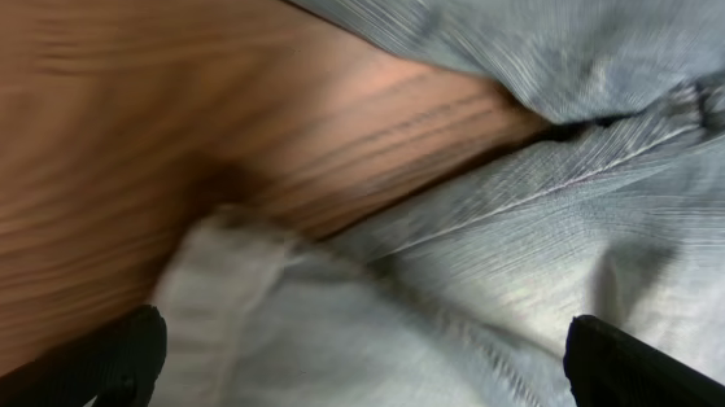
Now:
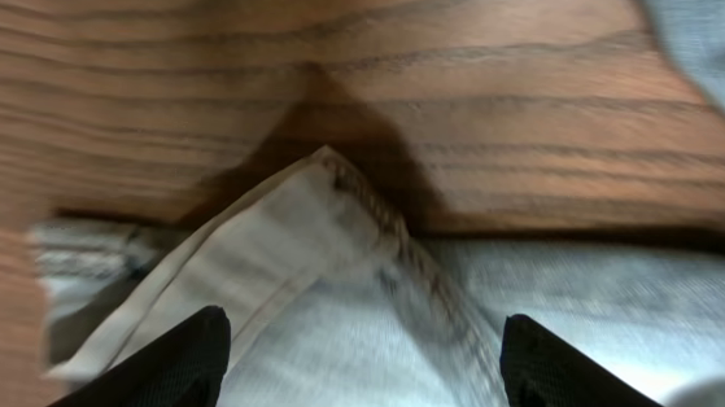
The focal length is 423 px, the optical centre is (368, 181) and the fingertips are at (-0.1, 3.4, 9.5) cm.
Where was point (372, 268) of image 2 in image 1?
[280, 269]
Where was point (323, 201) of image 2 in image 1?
[223, 241]
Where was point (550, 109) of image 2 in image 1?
[346, 116]
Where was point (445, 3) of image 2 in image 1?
[245, 86]
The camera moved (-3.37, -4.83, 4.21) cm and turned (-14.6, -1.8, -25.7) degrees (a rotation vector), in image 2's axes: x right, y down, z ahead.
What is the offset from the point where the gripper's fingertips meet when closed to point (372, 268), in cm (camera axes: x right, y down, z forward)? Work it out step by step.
Match in image 1: (280, 269)
Lens distortion: small
With the camera's turn undone = (280, 269) rotated by (14.6, 1.8, 25.7) degrees = (289, 120)
Parallax in y = 120 − 268 = -148 px
Pixels from centre = 120 − 181 = -61 px
Depth = (focal length × move down − pixels from centre × move ahead) / parallax = (423 × (-4.83) − (-61) × 4.21) / (-148) = (-2043.09 − (-256.81)) / (-148) = -1786.28 / (-148) = 12.1 cm
Right of the camera = (x − centre x) × depth / focal length = (372 − 368) × 12.1 / 423 = 0.1 cm
Down from the camera = (y − centre y) × depth / focal length = (268 − 181) × 12.1 / 423 = 2.5 cm
From the fingertips = (right, down, depth) − fingertips = (0.1, 2.5, 12.1) − (-0.1, 3.4, 9.5) = (0.2, -0.9, 2.6) cm
Would the fingertips close on that exact spot? no
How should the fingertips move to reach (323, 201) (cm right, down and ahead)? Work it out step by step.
Match in image 1: (223, 241)
Lens distortion: small
With the camera's turn undone = (223, 241) rotated by (14.6, 1.8, 25.7) degrees = (248, 70)
Parallax in y = 70 − 201 = -131 px
Pixels from centre = 70 − 181 = -111 px
Depth = (focal length × move down − pixels from centre × move ahead) / parallax = (423 × (-4.83) − (-111) × 4.21) / (-131) = (-2043.09 − (-467.31)) / (-131) = -1575.78 / (-131) = 12.0 cm
Right of the camera = (x − centre x) × depth / focal length = (323 − 368) × 12.0 / 423 = -1.3 cm
Down from the camera = (y − centre y) × depth / focal length = (201 − 181) × 12.0 / 423 = 0.6 cm
From the fingertips = (right, down, depth) − fingertips = (-1.3, 0.6, 12.0) − (-0.1, 3.4, 9.5) = (-1.2, -2.8, 2.5) cm
Would the fingertips close on that exact spot? no
